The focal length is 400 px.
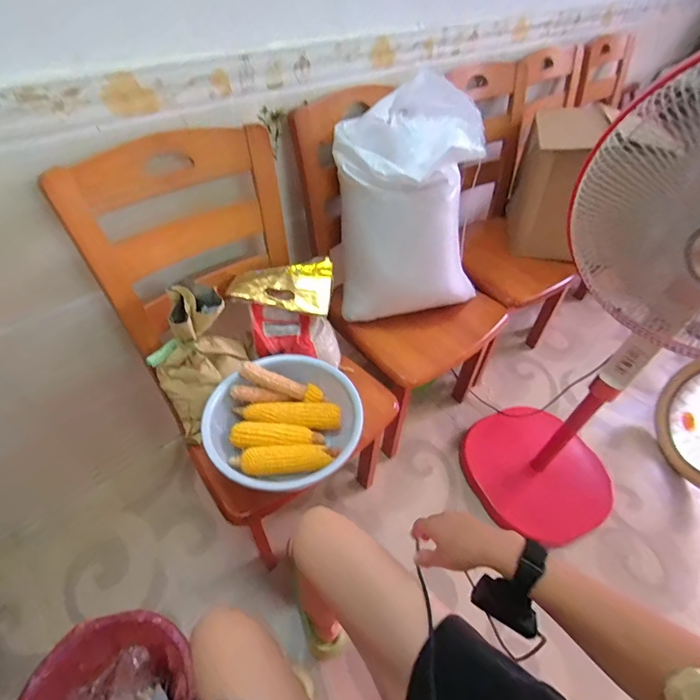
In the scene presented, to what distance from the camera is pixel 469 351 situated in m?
1.02

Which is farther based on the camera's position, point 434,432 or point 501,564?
point 434,432

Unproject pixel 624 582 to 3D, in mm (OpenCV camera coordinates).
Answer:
(711, 601, 1048)

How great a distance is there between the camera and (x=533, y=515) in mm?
1130

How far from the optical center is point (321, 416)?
0.80 m

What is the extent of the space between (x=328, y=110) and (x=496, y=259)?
699mm

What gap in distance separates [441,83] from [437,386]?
0.88m

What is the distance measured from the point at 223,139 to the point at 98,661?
0.99 m

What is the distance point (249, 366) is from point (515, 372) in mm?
1067

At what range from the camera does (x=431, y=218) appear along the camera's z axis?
941mm

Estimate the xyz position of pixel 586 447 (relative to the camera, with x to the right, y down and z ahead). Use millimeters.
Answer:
(735, 302, 1257)

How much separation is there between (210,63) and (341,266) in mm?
517

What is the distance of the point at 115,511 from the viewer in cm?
104.5

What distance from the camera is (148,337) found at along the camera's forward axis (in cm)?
81.7

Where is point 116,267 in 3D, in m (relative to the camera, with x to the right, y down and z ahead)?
(-0.414, -0.146, 0.717)

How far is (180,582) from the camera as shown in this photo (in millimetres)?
1043

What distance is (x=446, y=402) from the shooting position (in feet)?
4.51

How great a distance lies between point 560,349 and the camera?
1.57m

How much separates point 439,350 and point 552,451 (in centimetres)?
56.8

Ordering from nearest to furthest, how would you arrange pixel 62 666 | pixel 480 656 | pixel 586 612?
pixel 586 612, pixel 480 656, pixel 62 666

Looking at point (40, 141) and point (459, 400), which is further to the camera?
point (459, 400)

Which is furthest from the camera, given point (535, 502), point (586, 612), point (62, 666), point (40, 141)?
point (535, 502)

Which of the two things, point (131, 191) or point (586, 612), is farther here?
point (131, 191)
